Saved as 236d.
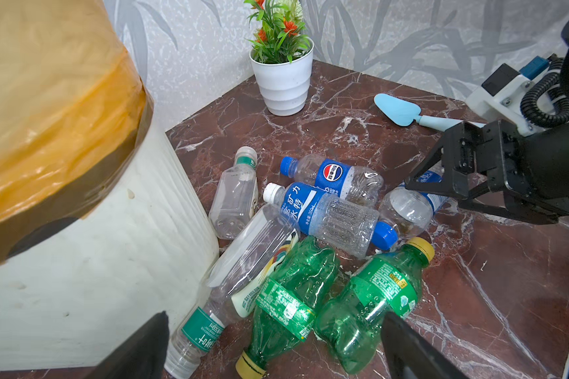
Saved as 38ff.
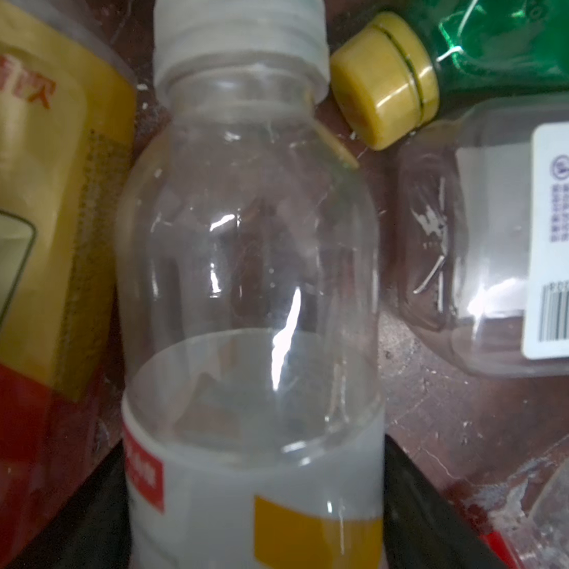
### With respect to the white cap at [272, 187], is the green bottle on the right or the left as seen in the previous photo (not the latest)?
Right.

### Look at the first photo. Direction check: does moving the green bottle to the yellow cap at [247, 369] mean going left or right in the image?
Left.

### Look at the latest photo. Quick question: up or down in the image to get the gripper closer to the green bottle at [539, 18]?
Up.

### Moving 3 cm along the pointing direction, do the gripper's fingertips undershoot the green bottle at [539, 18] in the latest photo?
Yes.

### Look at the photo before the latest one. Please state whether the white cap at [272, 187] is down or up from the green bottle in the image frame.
Up.

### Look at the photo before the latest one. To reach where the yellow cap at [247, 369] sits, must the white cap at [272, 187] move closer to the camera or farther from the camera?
Closer.

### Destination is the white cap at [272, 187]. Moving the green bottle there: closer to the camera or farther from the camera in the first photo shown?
Farther.

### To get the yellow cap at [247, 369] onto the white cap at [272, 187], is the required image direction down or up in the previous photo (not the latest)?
Up.

